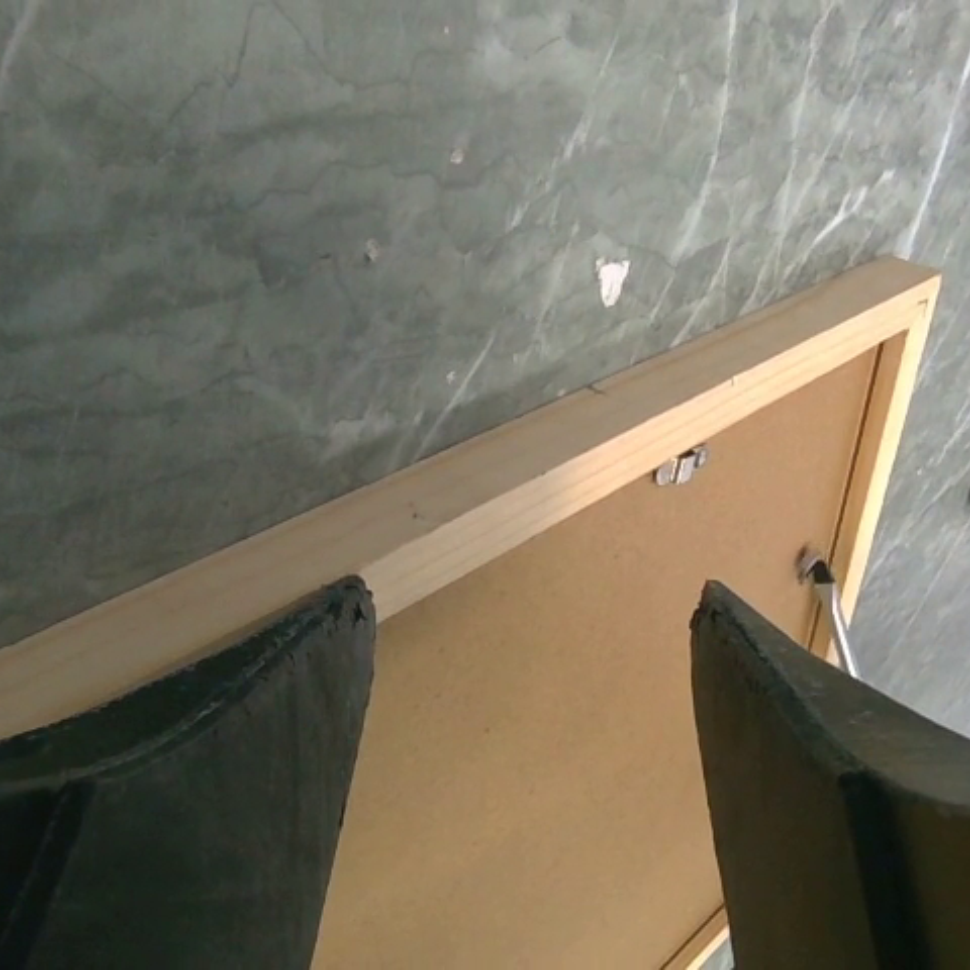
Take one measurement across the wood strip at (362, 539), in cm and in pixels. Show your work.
Real span ≈ 2.4 cm
Opposite edges: (344, 497), (395, 612)
Span in the image = sqrt((395 - 344)^2 + (612 - 497)^2) = 126 px
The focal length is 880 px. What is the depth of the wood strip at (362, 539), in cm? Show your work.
Depth = focal length * real span / span in the image = 880 * 2.4 / 126 = 16.8 cm
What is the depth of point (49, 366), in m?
0.119
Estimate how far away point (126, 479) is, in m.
0.134
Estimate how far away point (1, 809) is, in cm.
5.2
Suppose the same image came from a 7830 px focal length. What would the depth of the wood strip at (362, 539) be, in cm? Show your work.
Depth = focal length * real span / span in the image = 7830 * 2.4 / 126 = 149.1 cm
